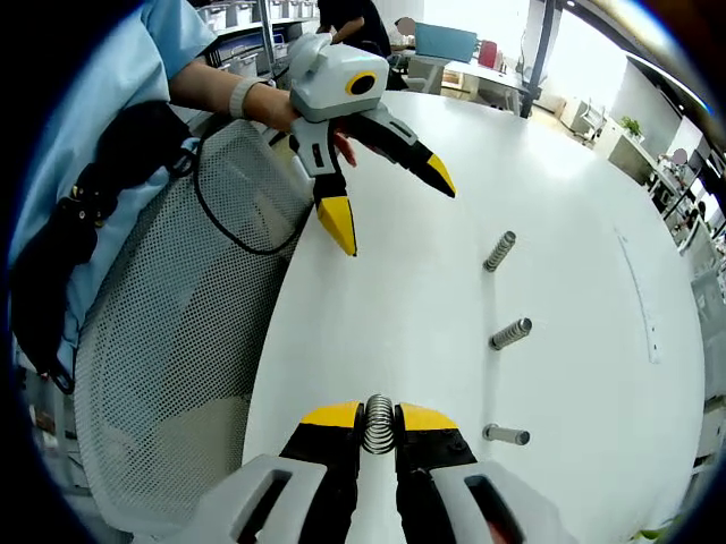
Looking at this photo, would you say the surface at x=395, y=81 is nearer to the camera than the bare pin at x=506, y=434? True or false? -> false
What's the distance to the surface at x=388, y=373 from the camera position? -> about 20.4 centimeters
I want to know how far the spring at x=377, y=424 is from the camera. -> about 9.5 centimeters
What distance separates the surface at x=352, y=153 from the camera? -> about 25.5 centimeters
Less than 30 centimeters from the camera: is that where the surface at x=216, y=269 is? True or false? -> true
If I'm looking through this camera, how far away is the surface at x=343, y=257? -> about 25.9 centimeters
